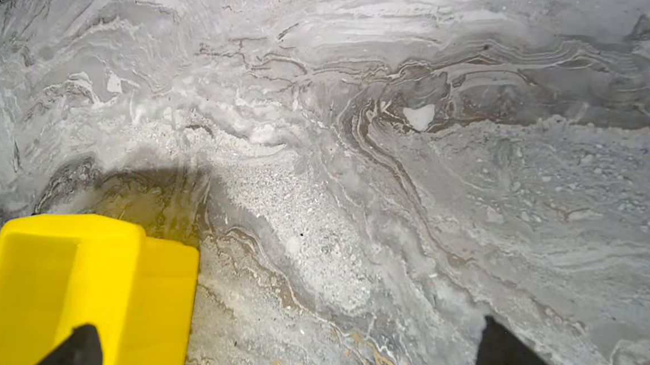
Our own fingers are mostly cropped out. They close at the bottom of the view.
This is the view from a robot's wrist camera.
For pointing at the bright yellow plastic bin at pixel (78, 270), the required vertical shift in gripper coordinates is down.
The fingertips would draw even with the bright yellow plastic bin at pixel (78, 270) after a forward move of 8.4 in.
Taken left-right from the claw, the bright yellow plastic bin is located 8.1 in to the left.
